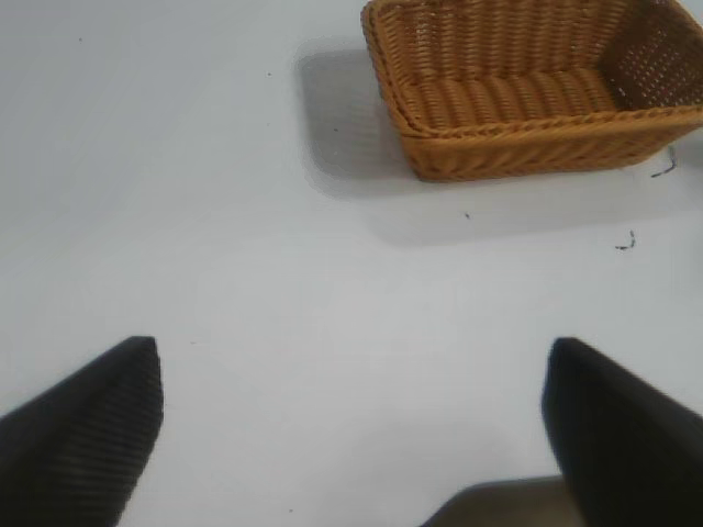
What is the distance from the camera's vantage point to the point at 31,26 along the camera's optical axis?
0.536 meters

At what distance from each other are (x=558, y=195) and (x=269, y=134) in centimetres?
23.7

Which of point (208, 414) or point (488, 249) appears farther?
point (488, 249)

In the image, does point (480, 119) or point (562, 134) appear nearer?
point (562, 134)

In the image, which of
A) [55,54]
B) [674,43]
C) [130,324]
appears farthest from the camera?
[55,54]

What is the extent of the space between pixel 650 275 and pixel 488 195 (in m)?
0.125

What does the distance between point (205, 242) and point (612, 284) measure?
28.6cm

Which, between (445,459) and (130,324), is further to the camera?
(130,324)

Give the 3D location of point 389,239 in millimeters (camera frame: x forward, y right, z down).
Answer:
(410, 22, -7)

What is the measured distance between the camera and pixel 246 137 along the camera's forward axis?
469mm

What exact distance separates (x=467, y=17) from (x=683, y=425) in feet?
1.476

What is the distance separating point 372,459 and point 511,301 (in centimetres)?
14.0

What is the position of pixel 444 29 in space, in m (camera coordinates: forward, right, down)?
(0.481, 0.072, -0.186)

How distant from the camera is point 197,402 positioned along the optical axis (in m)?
0.338

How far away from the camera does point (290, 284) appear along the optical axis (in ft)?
1.269

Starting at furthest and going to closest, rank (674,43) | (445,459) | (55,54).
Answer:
1. (55,54)
2. (674,43)
3. (445,459)

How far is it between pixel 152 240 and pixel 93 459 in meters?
0.331

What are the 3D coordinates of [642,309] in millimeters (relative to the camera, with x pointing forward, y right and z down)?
(381, 189, 40)

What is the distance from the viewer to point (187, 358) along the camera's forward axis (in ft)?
1.163

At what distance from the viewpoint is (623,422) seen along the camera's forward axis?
0.303 feet

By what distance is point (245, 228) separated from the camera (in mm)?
414

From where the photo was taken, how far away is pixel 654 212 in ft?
1.417

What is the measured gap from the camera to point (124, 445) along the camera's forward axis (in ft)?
0.348
